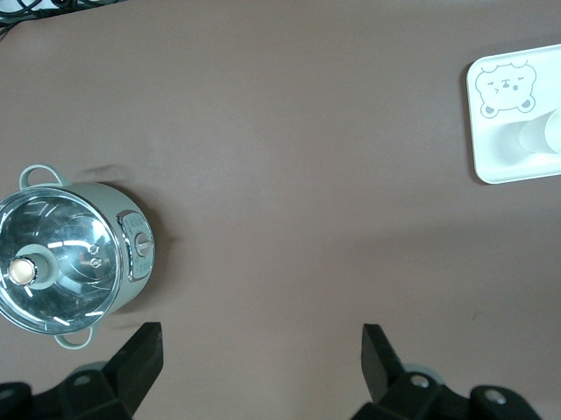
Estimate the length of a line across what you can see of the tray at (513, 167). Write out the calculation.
True span: about 22.4 cm
Opposite edges: (512, 52), (524, 180)
Span in pixels = sqrt((524 - 512)^2 + (180 - 52)^2) = 129 px
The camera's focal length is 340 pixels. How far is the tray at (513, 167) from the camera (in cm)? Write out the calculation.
Depth = focal length * true span / span in pixels = 340 * 22.4 / 129 = 59.0 cm
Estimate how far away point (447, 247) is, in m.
0.63
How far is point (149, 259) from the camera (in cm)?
60.4
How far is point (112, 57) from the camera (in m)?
0.63
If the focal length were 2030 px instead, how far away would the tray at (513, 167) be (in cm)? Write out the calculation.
Depth = focal length * true span / span in pixels = 2030 * 22.4 / 129 = 352.5 cm
